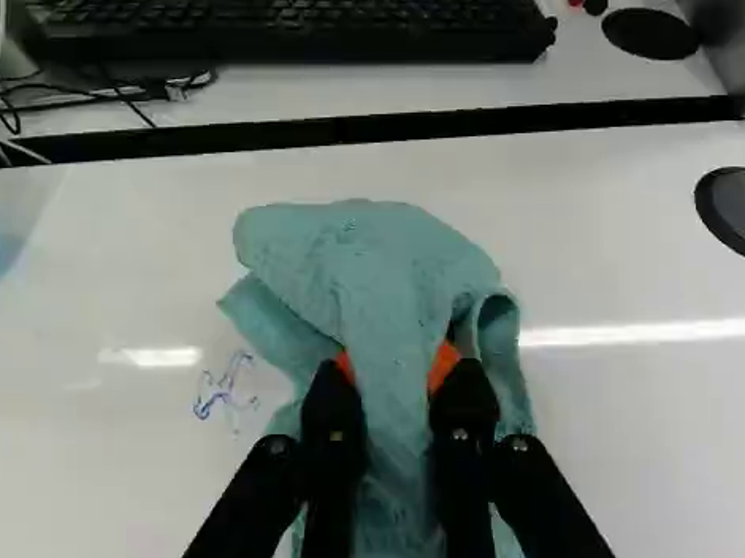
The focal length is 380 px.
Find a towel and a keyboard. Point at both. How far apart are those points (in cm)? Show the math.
Towel: at (368, 278), depth ≈ 12.7 cm
Keyboard: at (224, 19), depth ≈ 31.9 cm
Difference across the image ≈ 26.2 cm
Depth difference = 31.9 − 12.7 = 19.2 cm
Straight-line distance = √(difference across the image² + depth difference²) = √(26.2² + 19.2²) = 32.5 cm
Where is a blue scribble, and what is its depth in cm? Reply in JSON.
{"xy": [219, 389], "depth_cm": 20.8}
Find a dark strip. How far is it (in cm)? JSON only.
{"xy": [346, 130], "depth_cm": 31.0}
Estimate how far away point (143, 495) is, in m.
0.18
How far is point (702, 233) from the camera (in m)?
0.26
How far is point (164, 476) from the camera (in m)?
0.19
